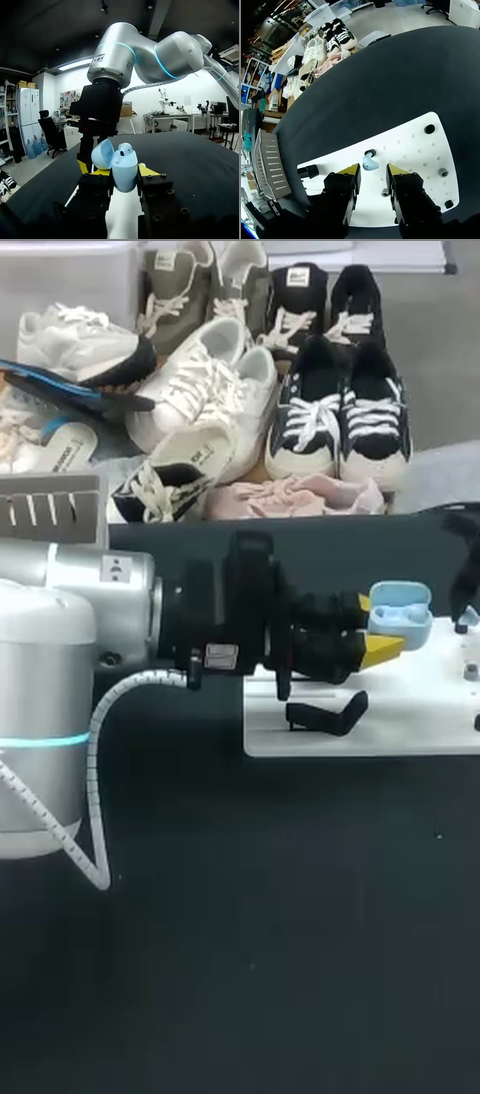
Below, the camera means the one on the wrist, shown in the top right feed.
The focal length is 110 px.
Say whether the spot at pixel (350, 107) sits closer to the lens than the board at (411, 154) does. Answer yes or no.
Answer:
no
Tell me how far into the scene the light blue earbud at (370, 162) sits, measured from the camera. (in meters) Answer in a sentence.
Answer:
The estimated depth of the light blue earbud at (370, 162) from the camera is 0.097 meters.
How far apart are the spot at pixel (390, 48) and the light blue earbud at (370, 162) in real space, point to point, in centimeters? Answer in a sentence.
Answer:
As the crow flies, the spot at pixel (390, 48) to the light blue earbud at (370, 162) is 19.3 centimeters.
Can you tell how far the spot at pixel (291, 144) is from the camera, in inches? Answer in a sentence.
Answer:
The spot at pixel (291, 144) has a depth from the camera of 9.5 inches.
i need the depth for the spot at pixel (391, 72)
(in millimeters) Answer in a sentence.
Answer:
Along the camera's viewing axis, the spot at pixel (391, 72) is 150 millimeters out.
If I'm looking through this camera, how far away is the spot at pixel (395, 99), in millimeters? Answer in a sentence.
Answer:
From where the picture was taken, the spot at pixel (395, 99) is about 141 millimeters away.
